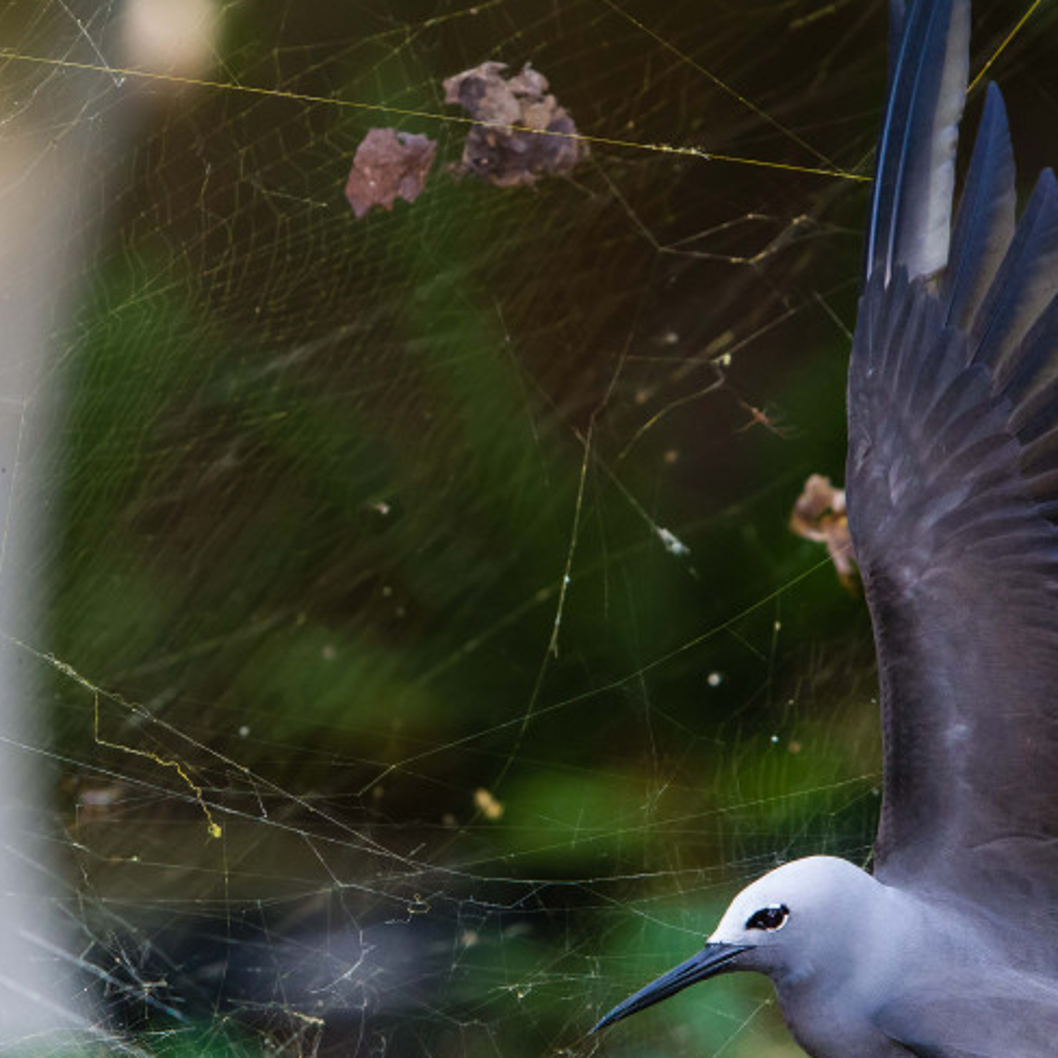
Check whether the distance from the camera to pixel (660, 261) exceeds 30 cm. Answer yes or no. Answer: yes
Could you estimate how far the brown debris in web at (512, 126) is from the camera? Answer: ~58.5 cm
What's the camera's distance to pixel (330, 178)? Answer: ~57.6 cm
